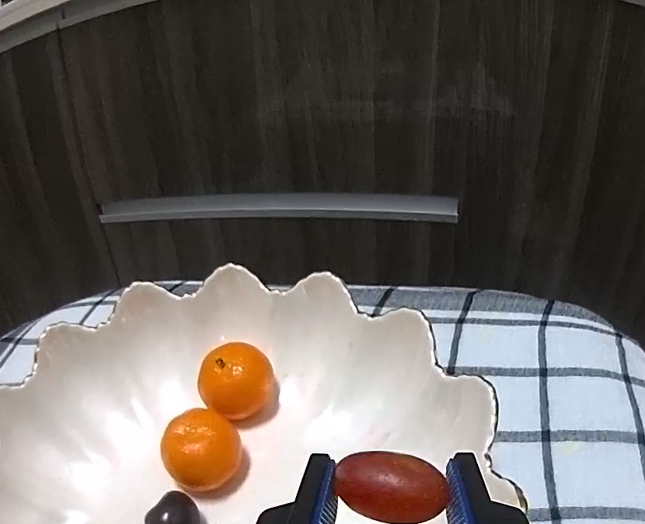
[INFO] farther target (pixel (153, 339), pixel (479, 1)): pixel (479, 1)
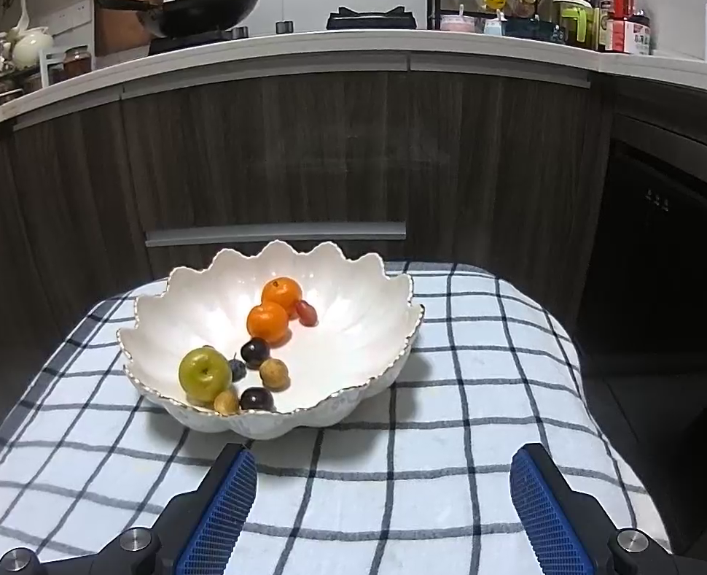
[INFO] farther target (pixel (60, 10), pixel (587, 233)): pixel (60, 10)
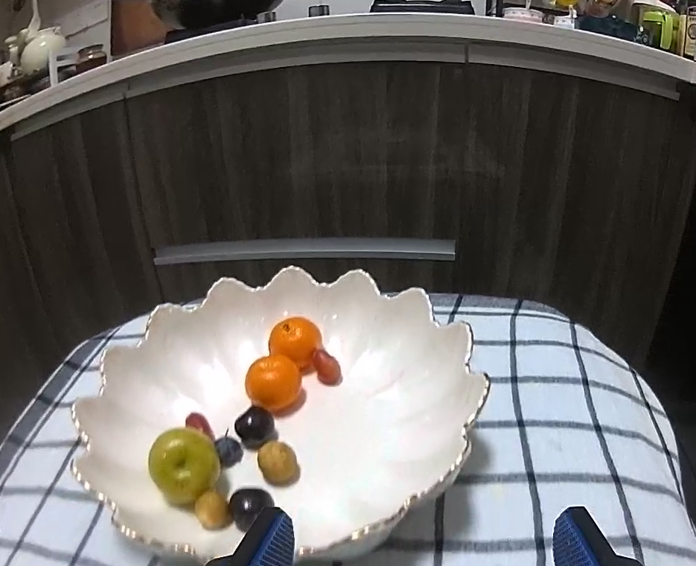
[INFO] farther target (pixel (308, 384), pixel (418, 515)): pixel (308, 384)
